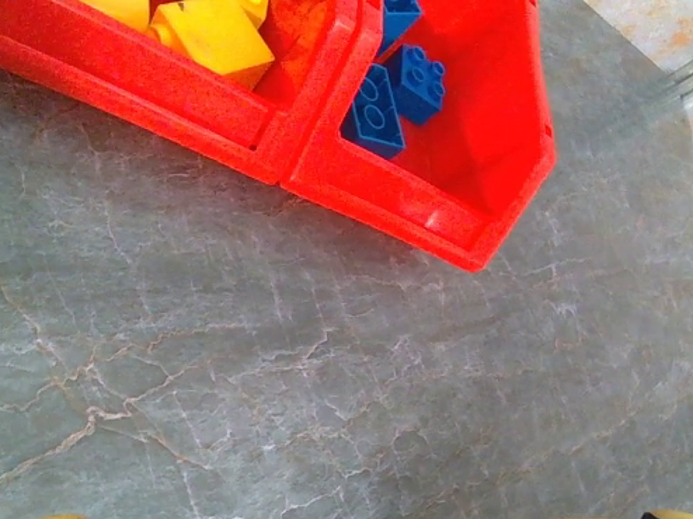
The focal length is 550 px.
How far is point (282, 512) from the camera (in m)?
0.218
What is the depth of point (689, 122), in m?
0.742
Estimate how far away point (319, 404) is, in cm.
24.2
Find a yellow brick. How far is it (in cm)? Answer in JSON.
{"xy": [209, 31], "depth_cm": 21.5}
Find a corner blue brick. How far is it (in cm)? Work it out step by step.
Pixel: (414, 76)
Edges: (408, 45), (429, 118)
Span in the image = sqrt((429 - 408)^2 + (118 - 45)^2) = 76 px
Real span: about 4.1 cm
Depth = focal length * real span / span in the image = 550 * 4.1 / 76 = 29.7 cm
